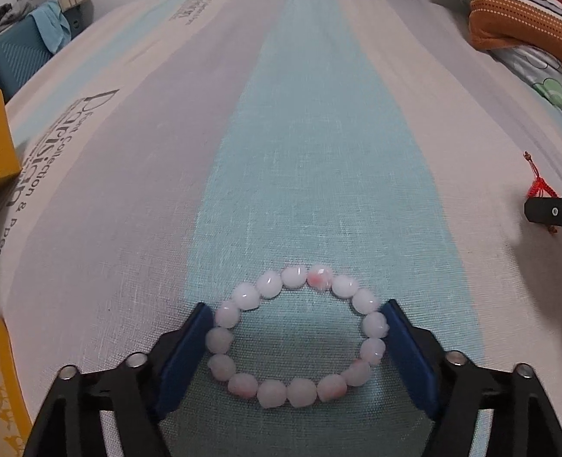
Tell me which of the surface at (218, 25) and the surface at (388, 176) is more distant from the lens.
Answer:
the surface at (218, 25)
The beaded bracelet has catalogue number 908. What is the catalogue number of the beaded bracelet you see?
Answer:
The beaded bracelet's catalogue number is 908.
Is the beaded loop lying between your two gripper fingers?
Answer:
Yes, it is.
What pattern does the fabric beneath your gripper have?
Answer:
Wide pastel stripes
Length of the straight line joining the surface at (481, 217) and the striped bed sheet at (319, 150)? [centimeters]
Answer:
12 cm
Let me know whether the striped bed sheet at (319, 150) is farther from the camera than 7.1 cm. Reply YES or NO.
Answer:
YES
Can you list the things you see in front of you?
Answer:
I see a beaded bracelet, a striped sheet with some printed lettering, a dark object with a red string at the right, an orange-brown item and patterned cloth at the top right, yellow-orange items at the left edge, and a bluish container with a light blue cloth at the top left.
